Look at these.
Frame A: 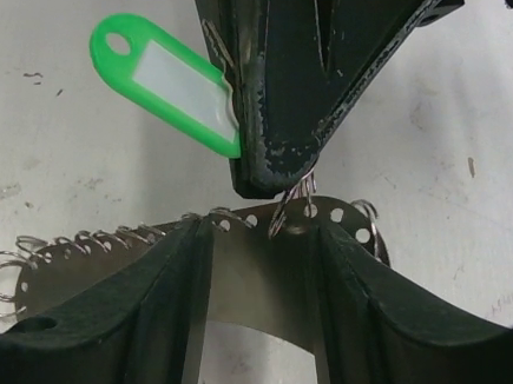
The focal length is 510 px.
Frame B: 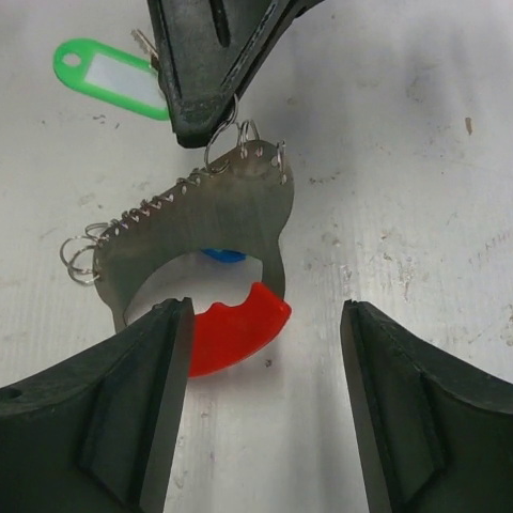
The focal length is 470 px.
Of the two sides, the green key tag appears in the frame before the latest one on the left.
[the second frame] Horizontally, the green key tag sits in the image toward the left.
